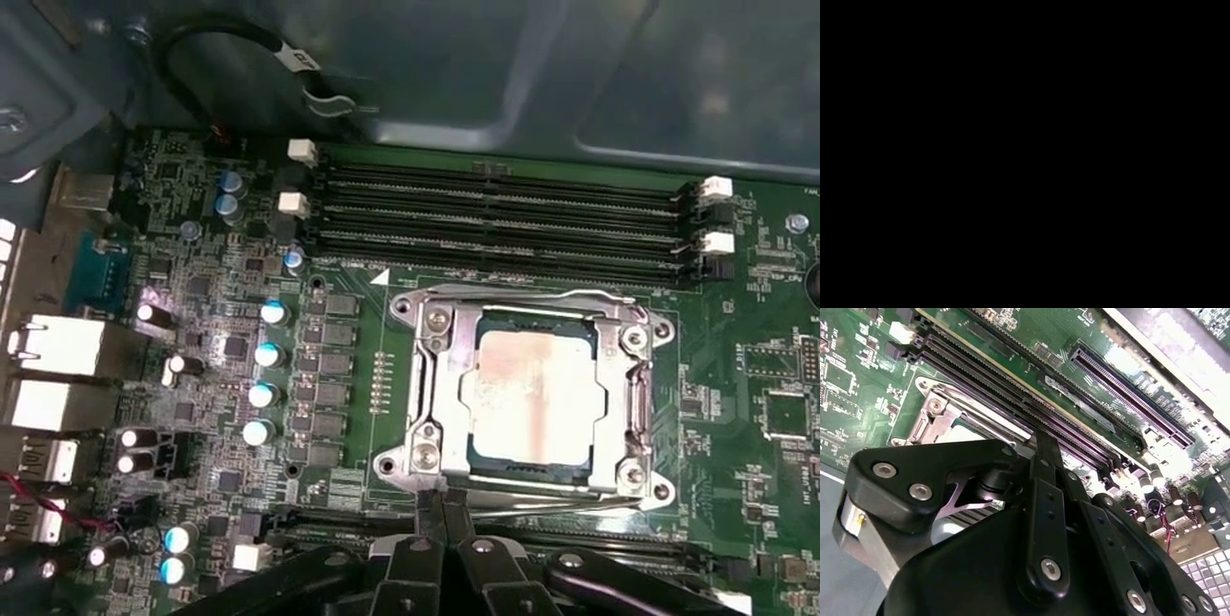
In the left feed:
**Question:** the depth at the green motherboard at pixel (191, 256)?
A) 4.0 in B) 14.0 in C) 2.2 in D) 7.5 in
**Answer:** D

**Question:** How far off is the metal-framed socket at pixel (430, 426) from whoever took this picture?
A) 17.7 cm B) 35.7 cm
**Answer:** A

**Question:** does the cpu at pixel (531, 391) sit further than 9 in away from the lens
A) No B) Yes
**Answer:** A

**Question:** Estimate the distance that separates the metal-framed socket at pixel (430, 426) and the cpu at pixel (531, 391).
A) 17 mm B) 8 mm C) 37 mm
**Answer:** C

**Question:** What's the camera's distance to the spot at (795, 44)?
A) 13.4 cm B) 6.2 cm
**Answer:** A

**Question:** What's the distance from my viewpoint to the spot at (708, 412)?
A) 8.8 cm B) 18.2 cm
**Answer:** B

